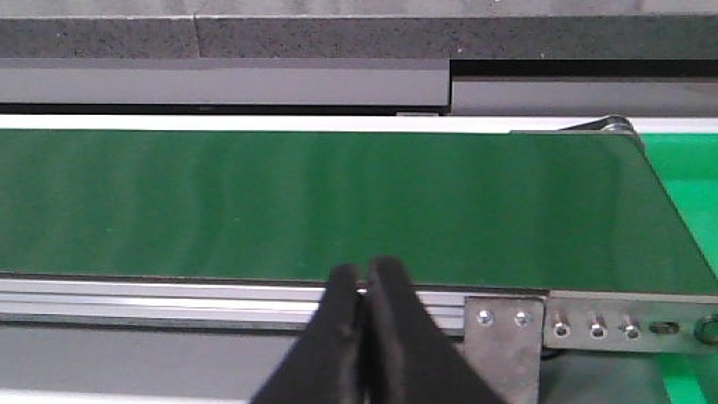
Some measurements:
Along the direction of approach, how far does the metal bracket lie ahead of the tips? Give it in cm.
14.8 cm
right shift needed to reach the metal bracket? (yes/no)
yes
